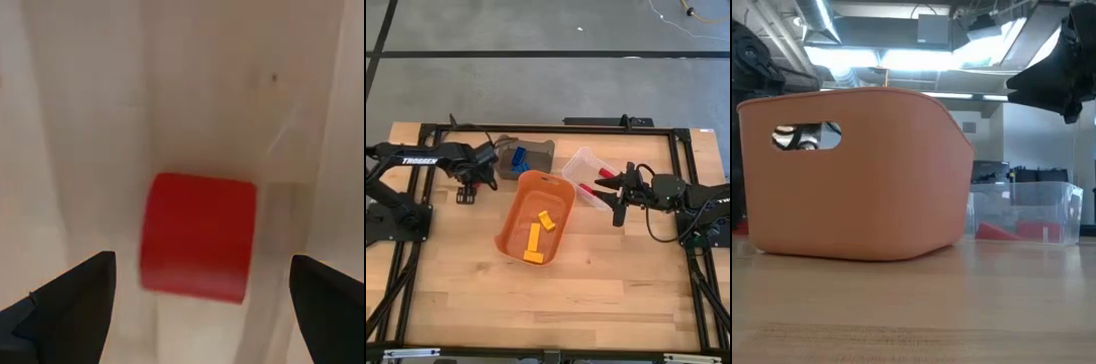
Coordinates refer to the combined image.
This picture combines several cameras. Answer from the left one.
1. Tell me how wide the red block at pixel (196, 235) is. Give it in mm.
About 30 mm.
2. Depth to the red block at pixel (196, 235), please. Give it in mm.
About 97 mm.
